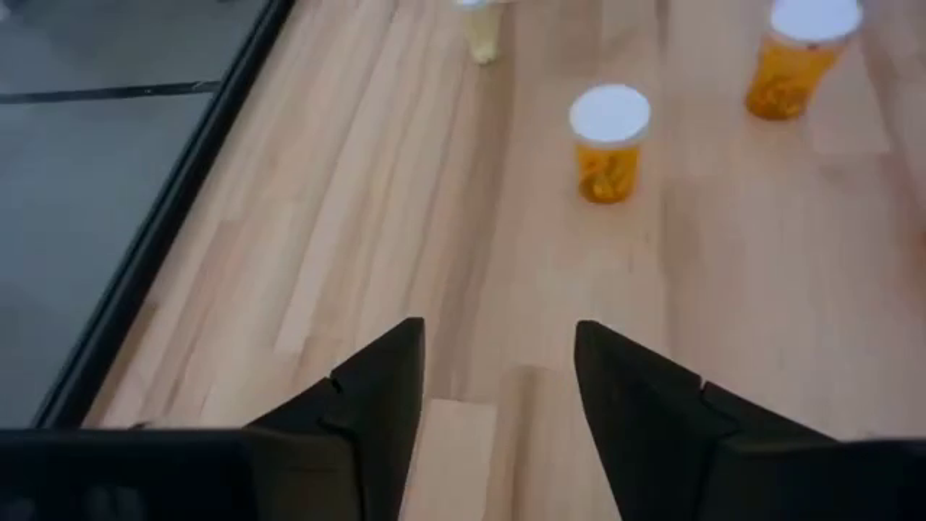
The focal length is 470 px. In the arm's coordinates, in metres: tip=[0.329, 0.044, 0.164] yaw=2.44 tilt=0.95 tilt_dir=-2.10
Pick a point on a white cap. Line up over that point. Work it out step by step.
White cap: at (609, 113)
Where the gripper would land: (560, 471)
Offset right in the picture ≈ 0.054 m
Offset up in the picture ≈ 0.179 m
Picture right, in the arm's axes = (cos(yaw), sin(yaw)) = (cos(2.44), sin(2.44)) = (-0.764, 0.645)
Picture up, in the arm's axes = (-sin(yaw), cos(yaw)) = (-0.645, -0.764)
Move = offset right * picture right + offset up * picture up = 0.054 * (-0.764, 0.645) + 0.179 * (-0.645, -0.764) = (-0.157, -0.102) m
Target = tip + move = (0.329, 0.044) + (-0.157, -0.102) = (0.172, -0.058) m
Length of the move = sqrt((-0.157)^2 + (-0.102)^2) = 0.187 m
Lined up to begin with (within 0.02 m)? 0.187 >= 0.02, so no
